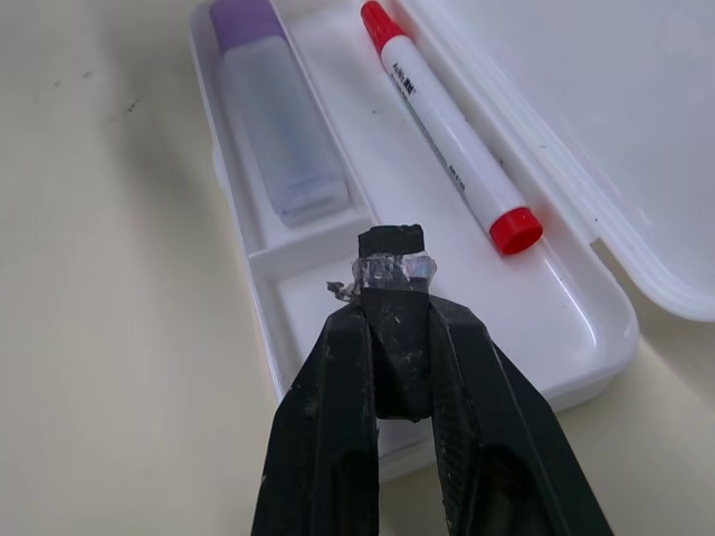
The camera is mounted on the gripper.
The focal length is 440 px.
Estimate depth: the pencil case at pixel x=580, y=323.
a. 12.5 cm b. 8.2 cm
a.
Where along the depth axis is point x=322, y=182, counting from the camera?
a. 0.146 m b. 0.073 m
a.
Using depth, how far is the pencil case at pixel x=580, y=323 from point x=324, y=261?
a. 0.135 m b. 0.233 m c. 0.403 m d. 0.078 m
d.
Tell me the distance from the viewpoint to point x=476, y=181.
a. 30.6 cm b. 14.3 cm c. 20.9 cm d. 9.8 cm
b.
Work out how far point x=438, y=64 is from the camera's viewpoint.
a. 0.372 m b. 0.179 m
b.
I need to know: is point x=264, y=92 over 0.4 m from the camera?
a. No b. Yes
a.
